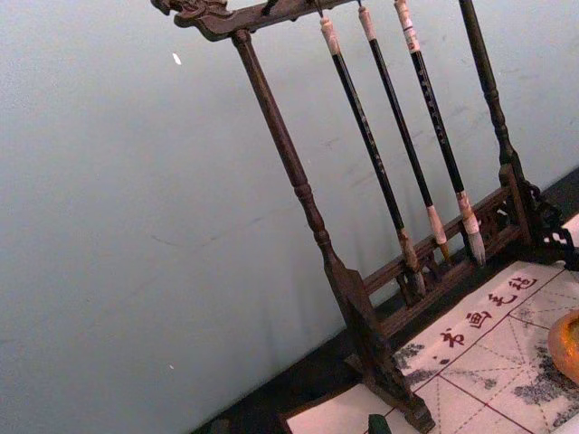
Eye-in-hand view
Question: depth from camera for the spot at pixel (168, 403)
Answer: 0.392 meters or so.

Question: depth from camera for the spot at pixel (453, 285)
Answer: 0.293 meters or so.

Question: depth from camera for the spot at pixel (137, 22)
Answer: 0.317 meters or so.

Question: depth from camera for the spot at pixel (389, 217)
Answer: 0.447 meters or so.

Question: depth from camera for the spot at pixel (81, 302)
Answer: 0.344 meters or so.

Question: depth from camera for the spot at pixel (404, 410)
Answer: 0.235 meters or so.

